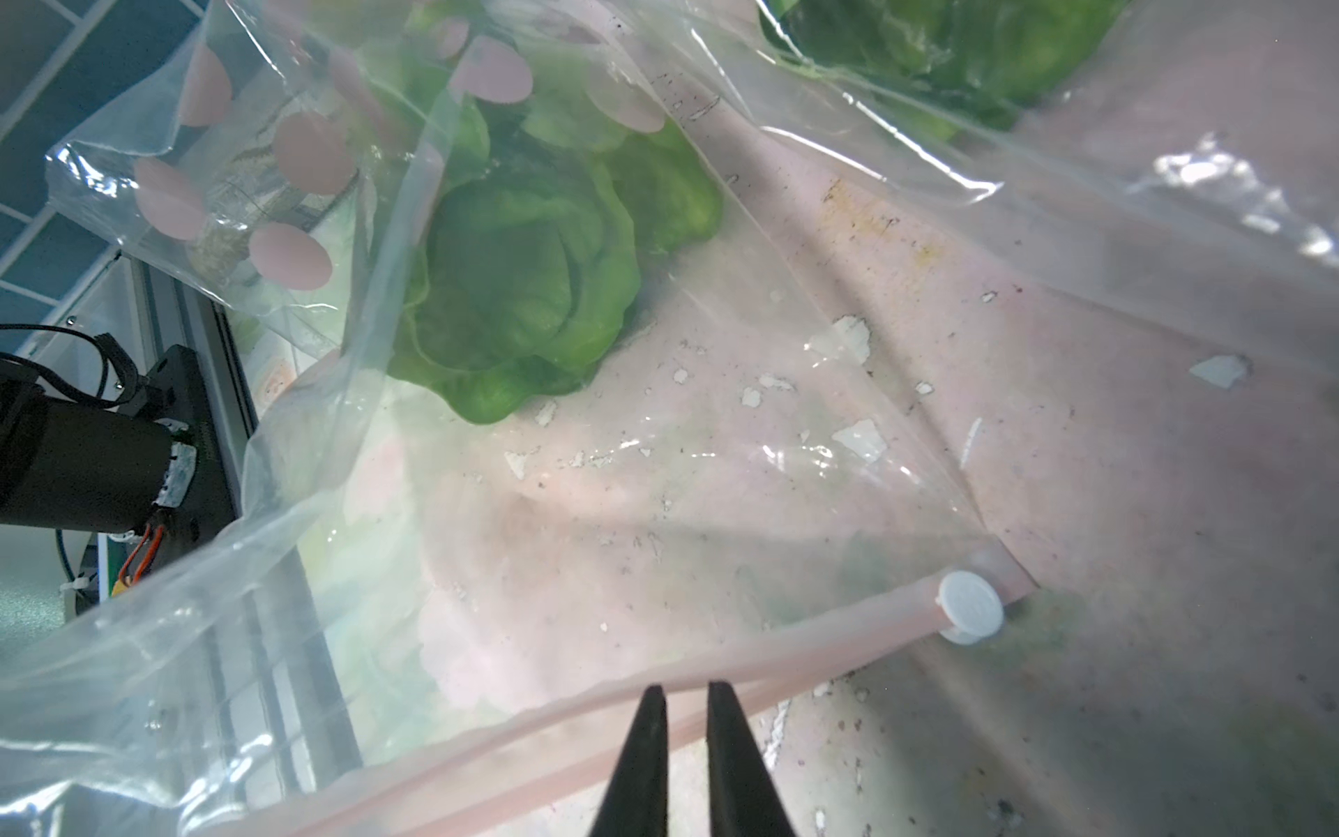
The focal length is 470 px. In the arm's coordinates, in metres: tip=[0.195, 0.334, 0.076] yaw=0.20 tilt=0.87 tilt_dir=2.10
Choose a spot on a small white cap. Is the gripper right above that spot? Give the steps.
Small white cap: pixel (969, 600)
Where the gripper would land: (738, 677)
Error right in the picture ≈ 0.063 m
Error up in the picture ≈ 0.020 m
Picture right, in the arm's axes = (cos(yaw), sin(yaw)) = (cos(0.20), sin(0.20)) = (0.980, 0.199)
Picture up, in the arm's axes = (-sin(yaw), cos(yaw)) = (-0.199, 0.980)
Move = error right · picture right + error up · picture up = 0.063 · (0.980, 0.199) + 0.020 · (-0.199, 0.980) = (0.058, 0.032) m
Goal = tip + move = (0.195, 0.334) + (0.058, 0.032) = (0.253, 0.366) m
Length of the move = √(0.058² + 0.032²) = 0.066 m
Lined up (within 0.02 m)? 0.066 ≥ 0.02, so no
